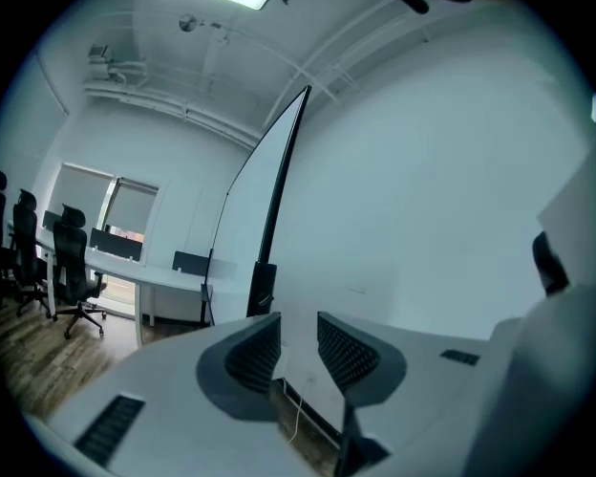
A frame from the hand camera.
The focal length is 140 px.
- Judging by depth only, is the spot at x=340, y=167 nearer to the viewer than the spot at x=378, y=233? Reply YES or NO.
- NO
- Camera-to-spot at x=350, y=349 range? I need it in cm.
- approx. 7.3 cm
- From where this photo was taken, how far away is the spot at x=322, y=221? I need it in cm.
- approx. 112.8 cm
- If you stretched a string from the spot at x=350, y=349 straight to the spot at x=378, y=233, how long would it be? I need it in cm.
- approx. 77.7 cm
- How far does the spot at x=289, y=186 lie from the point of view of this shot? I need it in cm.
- approx. 177.9 cm
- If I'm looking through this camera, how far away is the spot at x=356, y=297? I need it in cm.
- approx. 73.3 cm
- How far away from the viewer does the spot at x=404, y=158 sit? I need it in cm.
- approx. 66.5 cm
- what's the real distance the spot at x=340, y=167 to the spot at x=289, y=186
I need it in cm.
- approx. 82.1 cm
